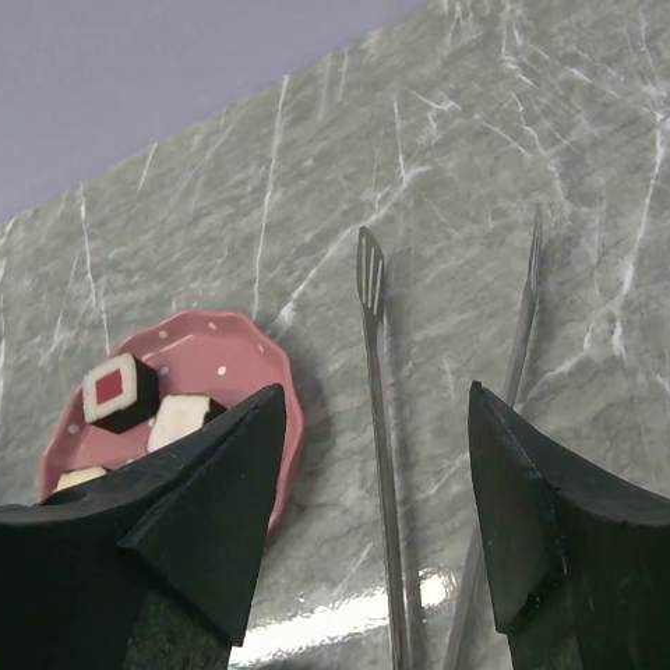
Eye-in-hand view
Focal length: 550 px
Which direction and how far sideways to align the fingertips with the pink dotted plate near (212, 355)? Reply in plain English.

It's 0.120 m left.

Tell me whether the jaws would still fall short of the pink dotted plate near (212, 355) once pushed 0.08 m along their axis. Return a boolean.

true

